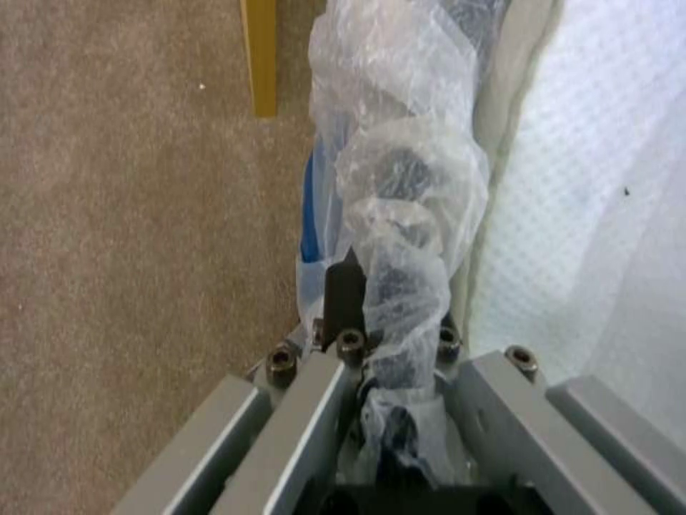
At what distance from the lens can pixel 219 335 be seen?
1.179 ft

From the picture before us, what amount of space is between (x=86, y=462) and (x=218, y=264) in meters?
0.181

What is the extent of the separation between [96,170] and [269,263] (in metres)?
0.199

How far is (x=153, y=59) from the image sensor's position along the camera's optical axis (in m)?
0.404

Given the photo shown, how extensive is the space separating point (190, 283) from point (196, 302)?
17 millimetres

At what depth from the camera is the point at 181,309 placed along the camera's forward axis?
35.8cm

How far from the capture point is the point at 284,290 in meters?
0.380

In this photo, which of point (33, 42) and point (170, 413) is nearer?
point (170, 413)

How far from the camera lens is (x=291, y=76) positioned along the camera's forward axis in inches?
16.86

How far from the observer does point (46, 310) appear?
336mm

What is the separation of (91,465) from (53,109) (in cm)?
28.3

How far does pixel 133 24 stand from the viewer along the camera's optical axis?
1.339 feet

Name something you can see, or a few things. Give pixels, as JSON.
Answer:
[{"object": "crinkled bag", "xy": [407, 235]}]

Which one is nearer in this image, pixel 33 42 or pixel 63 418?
pixel 63 418

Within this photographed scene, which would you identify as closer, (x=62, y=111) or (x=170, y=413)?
(x=170, y=413)

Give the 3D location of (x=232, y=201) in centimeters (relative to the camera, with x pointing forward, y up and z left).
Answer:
(38.9, 4.9, 12.2)

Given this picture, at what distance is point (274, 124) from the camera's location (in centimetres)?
41.5

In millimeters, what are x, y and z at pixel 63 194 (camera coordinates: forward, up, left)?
(359, 52, 290)
